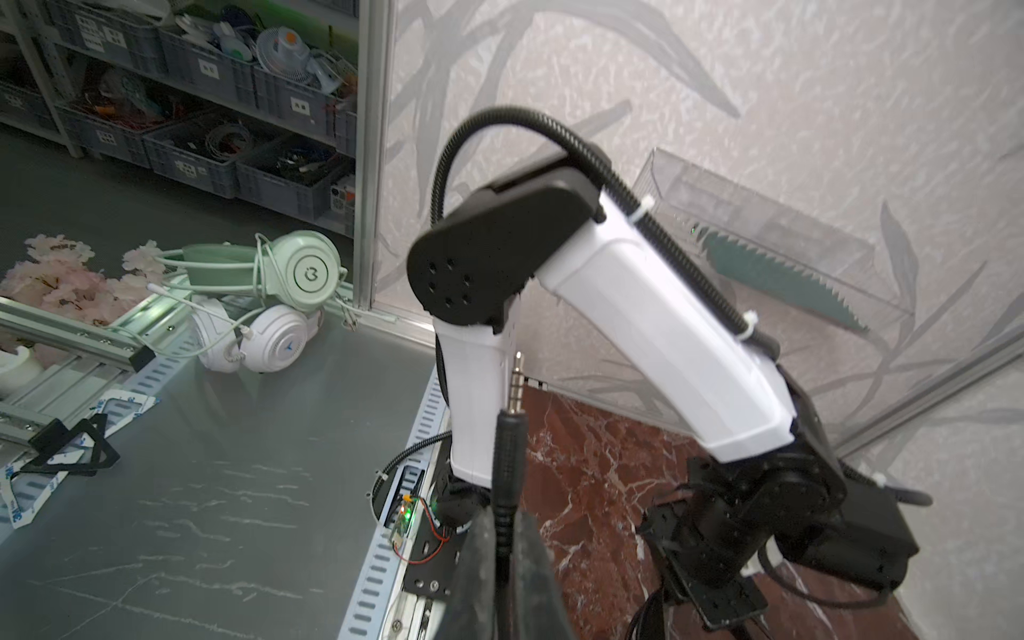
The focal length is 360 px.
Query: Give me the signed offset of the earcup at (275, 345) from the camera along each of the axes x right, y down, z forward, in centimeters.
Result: -30.8, 2.9, 49.8
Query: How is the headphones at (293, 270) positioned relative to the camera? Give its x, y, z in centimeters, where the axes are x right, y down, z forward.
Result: -28.7, -6.9, 50.6
